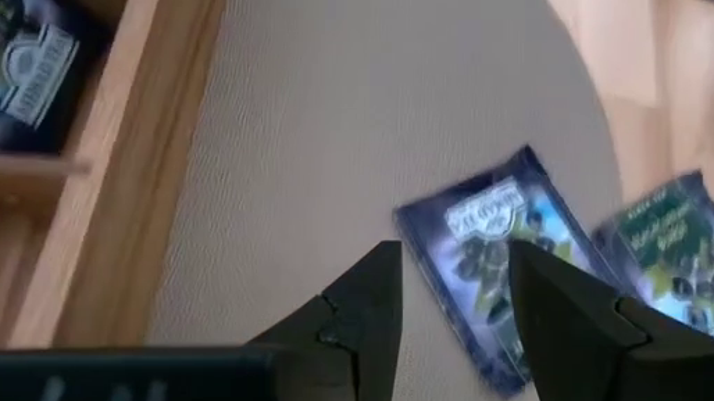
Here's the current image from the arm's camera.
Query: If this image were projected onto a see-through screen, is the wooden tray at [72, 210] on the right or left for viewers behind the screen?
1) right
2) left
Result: 1) right
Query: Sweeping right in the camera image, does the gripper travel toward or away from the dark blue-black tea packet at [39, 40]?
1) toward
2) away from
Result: 2) away from
